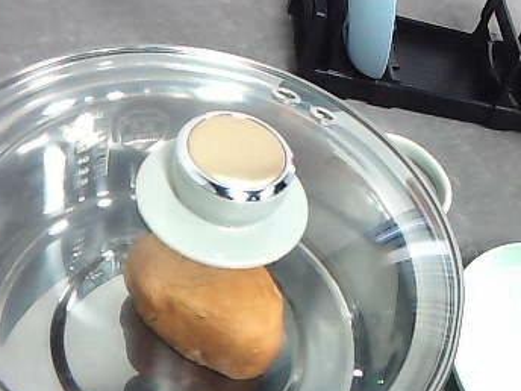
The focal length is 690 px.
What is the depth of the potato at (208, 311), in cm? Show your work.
Physical span: about 8.4 cm
Endpoints: (128, 288), (283, 333)
Span in pixels = sqrt((283 - 128)^2 + (333 - 288)^2) = 161 px
Depth = focal length * physical span / span in pixels = 690 * 8.4 / 161 = 36.0 cm
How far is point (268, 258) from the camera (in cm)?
27.9
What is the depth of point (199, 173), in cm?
25.9
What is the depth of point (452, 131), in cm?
64.6
